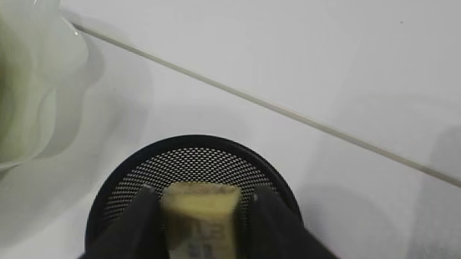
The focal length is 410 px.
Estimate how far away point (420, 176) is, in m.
0.286
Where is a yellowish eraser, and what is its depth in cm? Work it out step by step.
Location: (201, 211)
Endpoints: (167, 245), (240, 238)
Apparent size = √((240 - 167)² + (245 - 238)²) = 73 px
Actual size ≈ 2.0 cm
Distance from the camera = focal length × actual size / apparent size = 410 × 2.0 / 73 = 11.2 cm
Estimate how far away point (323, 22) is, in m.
0.381
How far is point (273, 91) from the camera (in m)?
0.332
